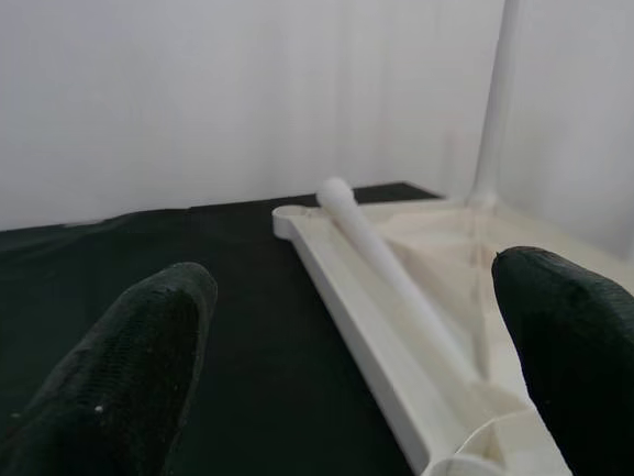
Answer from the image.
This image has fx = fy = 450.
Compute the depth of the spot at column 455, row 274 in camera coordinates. ~47.2 cm.
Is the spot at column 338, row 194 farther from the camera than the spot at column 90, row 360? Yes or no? Yes.
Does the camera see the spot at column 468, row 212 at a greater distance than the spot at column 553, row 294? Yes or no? Yes.
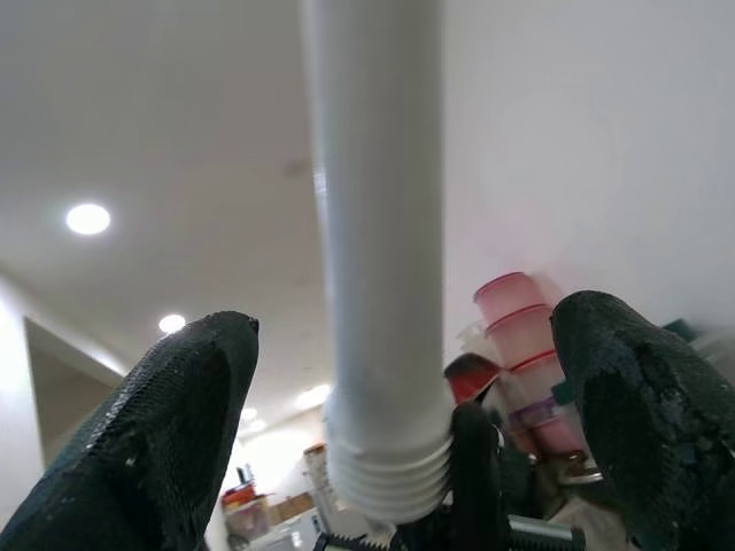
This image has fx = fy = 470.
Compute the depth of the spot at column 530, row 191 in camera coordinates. ~81.2 cm.
